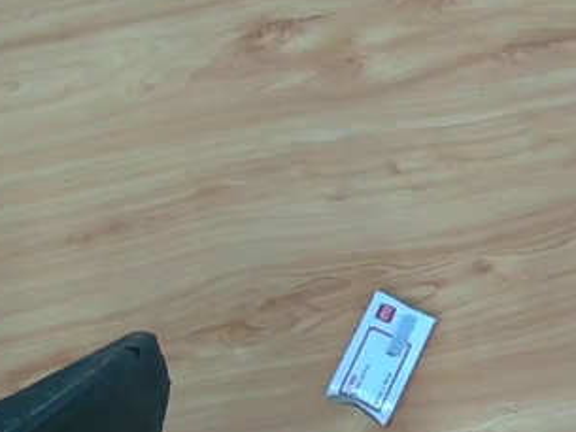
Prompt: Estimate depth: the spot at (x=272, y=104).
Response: approx. 531 mm

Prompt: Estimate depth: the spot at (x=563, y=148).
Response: approx. 489 mm

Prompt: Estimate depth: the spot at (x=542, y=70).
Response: approx. 507 mm

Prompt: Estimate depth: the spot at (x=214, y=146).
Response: approx. 528 mm

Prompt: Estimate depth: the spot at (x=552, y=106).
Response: approx. 498 mm

